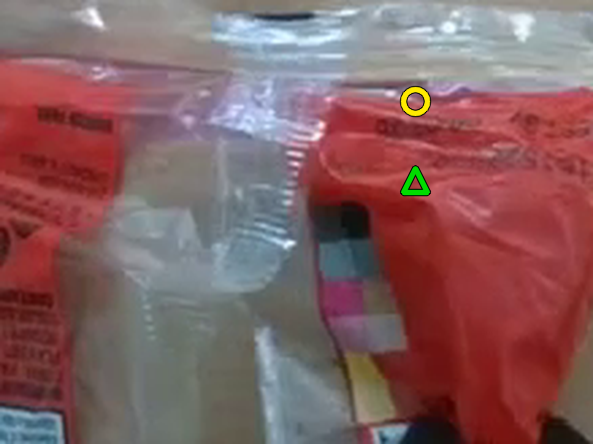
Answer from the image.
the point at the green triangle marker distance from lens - 96 mm.
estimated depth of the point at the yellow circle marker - 100 mm.
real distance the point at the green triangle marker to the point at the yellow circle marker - 10 mm.
